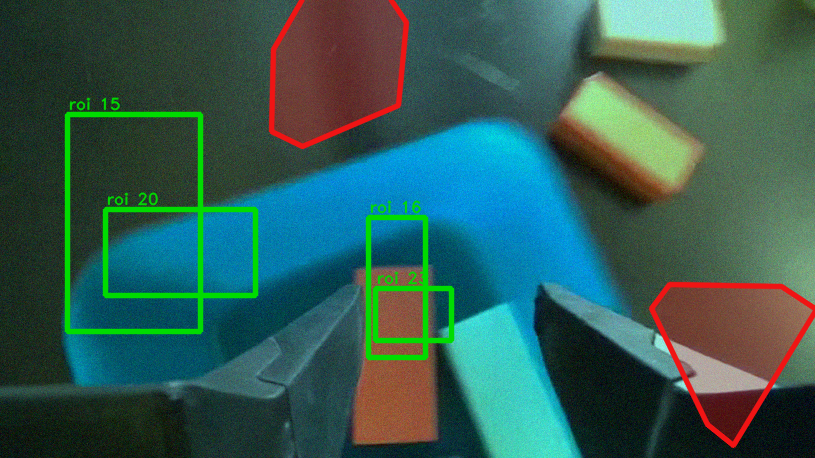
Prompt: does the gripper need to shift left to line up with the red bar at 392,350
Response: yes

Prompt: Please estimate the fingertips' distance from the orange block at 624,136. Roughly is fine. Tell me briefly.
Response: Looks like 12 cm.

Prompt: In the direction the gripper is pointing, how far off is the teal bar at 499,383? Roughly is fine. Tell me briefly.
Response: Roughly 2 cm ahead of the tips.

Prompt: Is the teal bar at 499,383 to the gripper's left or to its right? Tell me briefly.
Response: Right, judging by the image.

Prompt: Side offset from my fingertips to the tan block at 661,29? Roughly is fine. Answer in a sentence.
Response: My estimate is 11 cm to the right.

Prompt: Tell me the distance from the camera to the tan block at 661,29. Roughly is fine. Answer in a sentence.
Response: The camera is 20 cm from the tan block at 661,29.

